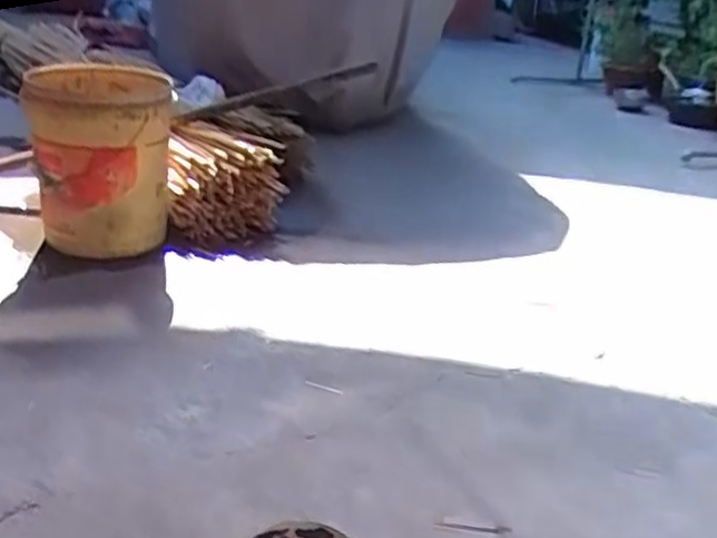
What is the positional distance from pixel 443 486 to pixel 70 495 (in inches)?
19.13

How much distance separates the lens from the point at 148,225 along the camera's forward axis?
154.8 cm

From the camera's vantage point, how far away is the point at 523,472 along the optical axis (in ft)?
3.674

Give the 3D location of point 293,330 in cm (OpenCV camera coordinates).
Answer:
(-13.1, 12.3, 156.2)

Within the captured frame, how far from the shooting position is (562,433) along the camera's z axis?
1209 millimetres

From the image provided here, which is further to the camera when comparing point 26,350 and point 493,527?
point 26,350

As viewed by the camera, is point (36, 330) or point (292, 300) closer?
point (36, 330)

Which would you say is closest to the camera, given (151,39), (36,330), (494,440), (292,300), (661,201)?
(494,440)

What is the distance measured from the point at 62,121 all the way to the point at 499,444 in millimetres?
934

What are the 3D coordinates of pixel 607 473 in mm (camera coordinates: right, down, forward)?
(364, 299, 1131)

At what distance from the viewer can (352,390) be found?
1.229 meters

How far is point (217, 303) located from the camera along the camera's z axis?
1.577 metres

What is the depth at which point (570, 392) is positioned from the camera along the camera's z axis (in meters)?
1.339

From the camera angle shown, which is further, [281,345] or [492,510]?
[281,345]

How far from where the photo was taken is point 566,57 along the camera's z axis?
2502 mm

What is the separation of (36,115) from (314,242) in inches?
24.44

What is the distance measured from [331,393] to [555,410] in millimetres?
372

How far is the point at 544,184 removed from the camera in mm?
2195

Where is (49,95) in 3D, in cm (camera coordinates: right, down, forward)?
(-55.2, -31.0, 138.9)

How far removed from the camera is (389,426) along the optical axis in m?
1.159

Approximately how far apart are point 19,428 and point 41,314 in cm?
33.1

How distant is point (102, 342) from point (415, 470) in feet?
1.874

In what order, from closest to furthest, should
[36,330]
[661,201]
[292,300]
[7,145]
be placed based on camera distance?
[36,330]
[292,300]
[7,145]
[661,201]
